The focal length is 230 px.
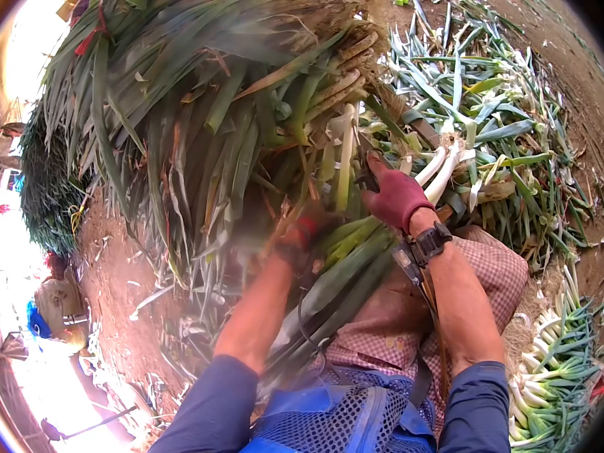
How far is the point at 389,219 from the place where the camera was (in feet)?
1.046

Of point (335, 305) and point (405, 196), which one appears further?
point (335, 305)

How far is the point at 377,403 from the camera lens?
190 mm

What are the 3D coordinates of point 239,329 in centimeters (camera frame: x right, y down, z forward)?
(-8.6, 14.3, 29.0)

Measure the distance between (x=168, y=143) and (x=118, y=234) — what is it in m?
1.207

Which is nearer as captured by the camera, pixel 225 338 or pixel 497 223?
pixel 225 338

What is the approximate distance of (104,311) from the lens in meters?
1.184

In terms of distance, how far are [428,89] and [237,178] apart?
27.77 inches

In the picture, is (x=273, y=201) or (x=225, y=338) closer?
(x=225, y=338)

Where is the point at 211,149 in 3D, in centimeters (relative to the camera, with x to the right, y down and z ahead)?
(-18.3, -15.8, 42.8)

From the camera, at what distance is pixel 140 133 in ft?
1.263

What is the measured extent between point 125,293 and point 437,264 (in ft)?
5.224

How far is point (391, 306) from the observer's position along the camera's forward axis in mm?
351

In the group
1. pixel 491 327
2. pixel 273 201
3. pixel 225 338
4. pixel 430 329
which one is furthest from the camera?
pixel 273 201

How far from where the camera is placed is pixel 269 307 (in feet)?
1.050

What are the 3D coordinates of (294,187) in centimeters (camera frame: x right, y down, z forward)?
(-1.8, -9.1, 54.0)

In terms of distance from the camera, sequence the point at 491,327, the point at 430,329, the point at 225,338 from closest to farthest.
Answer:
the point at 491,327 < the point at 225,338 < the point at 430,329

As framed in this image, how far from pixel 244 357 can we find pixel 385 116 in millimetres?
592

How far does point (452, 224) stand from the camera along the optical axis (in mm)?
545

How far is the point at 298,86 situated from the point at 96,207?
1.836 metres

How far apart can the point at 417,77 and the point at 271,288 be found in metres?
0.886

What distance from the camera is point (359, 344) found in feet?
1.172

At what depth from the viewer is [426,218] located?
0.924 ft
